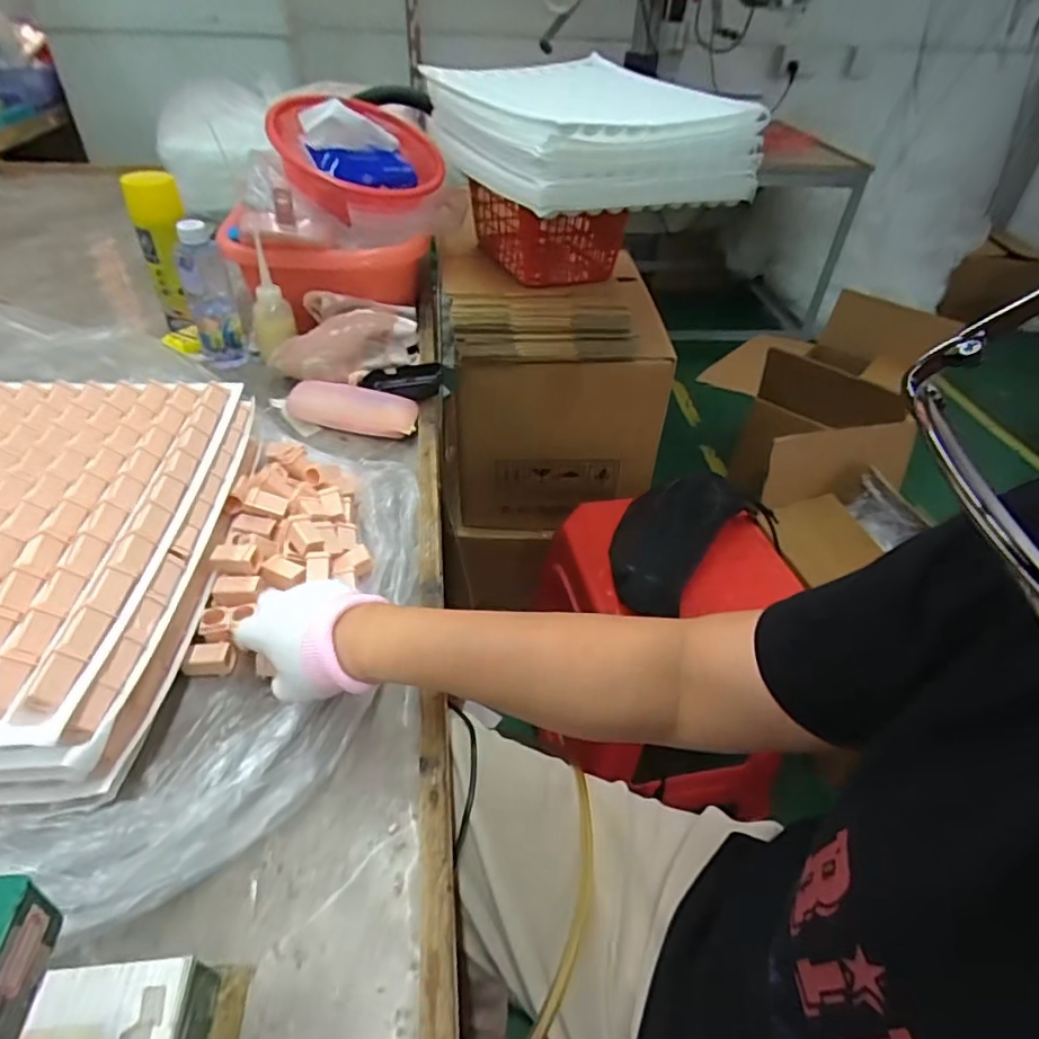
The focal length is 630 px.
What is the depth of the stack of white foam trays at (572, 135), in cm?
80.5
